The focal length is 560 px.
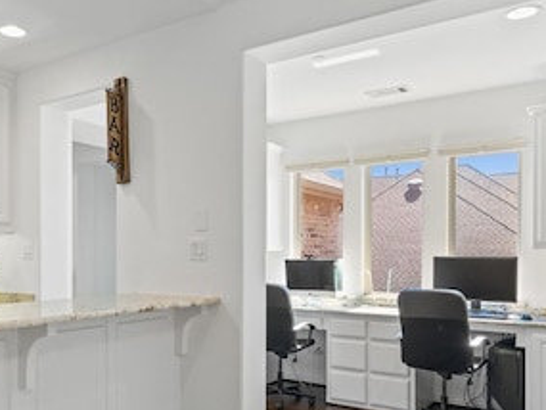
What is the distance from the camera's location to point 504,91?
4.91 m

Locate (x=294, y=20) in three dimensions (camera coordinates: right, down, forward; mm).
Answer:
(75, -867, 2807)

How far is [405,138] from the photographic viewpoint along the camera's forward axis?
5276mm

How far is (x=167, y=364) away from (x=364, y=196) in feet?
9.94

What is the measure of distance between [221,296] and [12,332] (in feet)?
3.80

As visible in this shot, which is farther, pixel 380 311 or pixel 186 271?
pixel 380 311

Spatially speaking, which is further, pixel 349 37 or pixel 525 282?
pixel 525 282

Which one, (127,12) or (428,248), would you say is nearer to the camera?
(127,12)

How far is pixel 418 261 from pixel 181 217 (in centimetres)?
279

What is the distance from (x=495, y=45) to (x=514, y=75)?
0.78 metres

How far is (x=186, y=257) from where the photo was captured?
3037 millimetres

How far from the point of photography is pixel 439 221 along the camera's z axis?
5079 mm

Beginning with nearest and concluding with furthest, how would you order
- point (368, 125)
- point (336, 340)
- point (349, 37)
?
point (349, 37) → point (336, 340) → point (368, 125)

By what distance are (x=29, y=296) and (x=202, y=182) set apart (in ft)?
5.86

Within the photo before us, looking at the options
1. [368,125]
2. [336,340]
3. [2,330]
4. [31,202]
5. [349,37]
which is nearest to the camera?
[2,330]

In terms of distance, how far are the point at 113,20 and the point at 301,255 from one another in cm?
333

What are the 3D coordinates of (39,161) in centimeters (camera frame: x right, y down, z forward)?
(-165, -30, 377)

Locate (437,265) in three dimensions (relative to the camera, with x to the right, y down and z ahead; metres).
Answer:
(1.30, 0.51, 4.83)

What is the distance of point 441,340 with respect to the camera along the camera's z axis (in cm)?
394

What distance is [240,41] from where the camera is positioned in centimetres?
295

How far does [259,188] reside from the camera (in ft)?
9.94

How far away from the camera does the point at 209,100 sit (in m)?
3.01

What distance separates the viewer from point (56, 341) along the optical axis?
223 cm
